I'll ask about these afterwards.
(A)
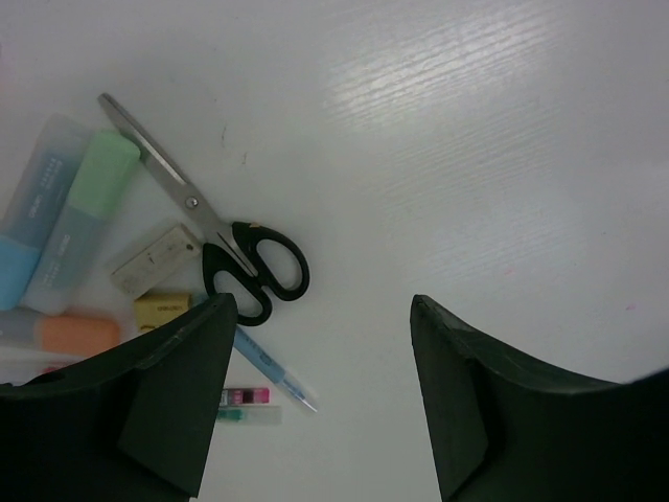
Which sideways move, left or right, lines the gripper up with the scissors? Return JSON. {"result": "left"}
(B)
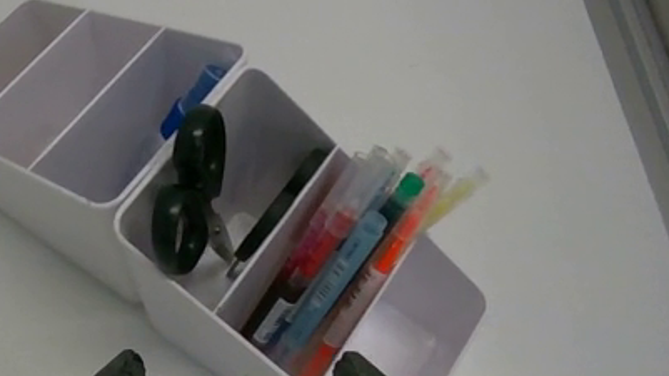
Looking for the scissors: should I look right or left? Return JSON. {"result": "left"}
